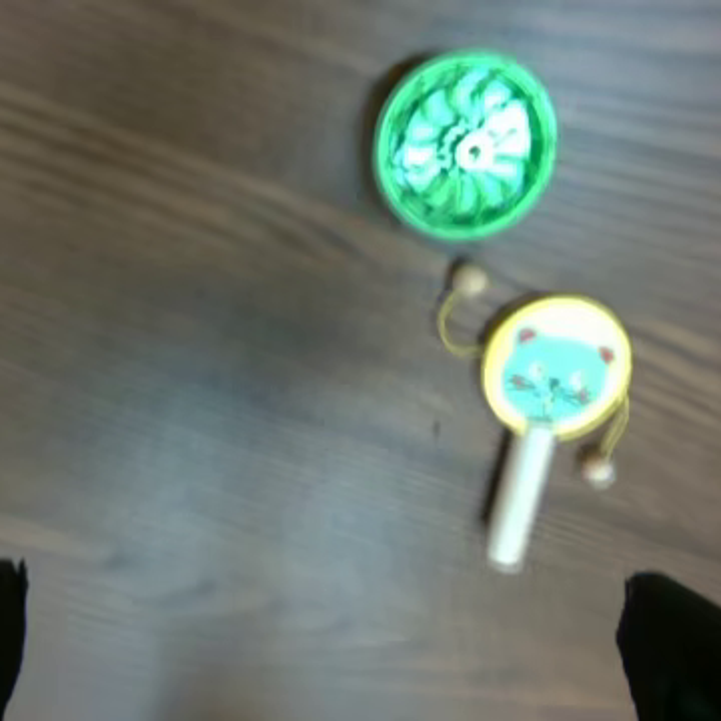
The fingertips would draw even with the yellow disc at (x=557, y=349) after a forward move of 0.128 metres.
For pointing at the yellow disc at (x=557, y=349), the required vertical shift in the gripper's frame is down.
